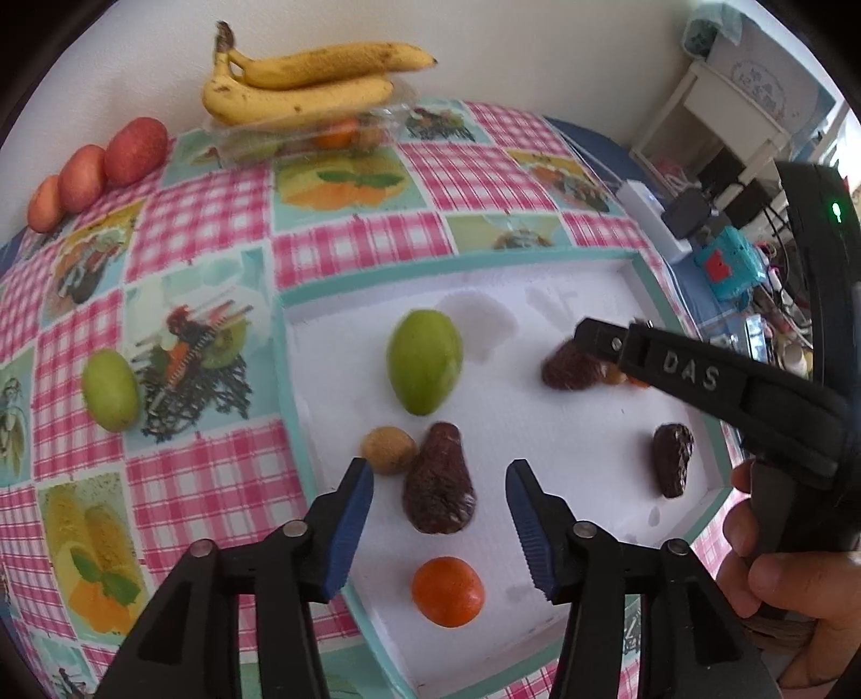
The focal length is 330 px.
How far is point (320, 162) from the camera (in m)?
0.224
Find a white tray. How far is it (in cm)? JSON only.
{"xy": [584, 445], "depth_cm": 19.0}
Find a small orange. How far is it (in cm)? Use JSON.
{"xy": [446, 588], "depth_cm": 12.0}
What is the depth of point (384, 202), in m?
0.215
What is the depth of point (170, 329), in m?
0.155
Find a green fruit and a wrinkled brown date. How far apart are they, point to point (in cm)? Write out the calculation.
Green fruit: pixel (425, 348), depth ≈ 15.3 cm
Wrinkled brown date: pixel (437, 486), depth ≈ 13.7 cm
Gap in the image plane ≈ 6.1 cm
Depth gap = 15.3 - 13.7 = 1.6 cm
Total distance = sqrt(gap in the image plane^2 + depth gap^2) = sqrt(6.1^2 + 1.6^2) = 6.3 cm
